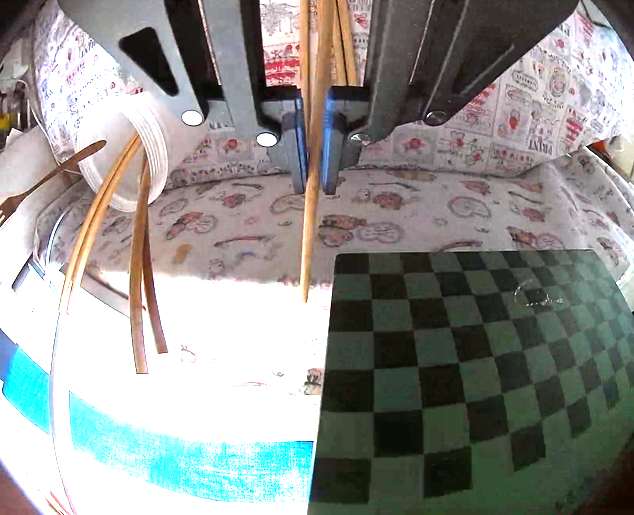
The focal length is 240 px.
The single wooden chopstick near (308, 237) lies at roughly 11.4cm from the camera.
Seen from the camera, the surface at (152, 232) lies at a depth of 18.5cm.
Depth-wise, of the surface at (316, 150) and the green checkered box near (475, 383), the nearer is the green checkered box near (475, 383).
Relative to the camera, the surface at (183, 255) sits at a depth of 15.0cm.
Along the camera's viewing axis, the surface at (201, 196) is 21.9cm out.
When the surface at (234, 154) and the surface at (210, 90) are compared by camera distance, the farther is the surface at (234, 154).
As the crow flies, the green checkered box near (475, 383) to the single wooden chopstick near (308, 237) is 9.2cm.
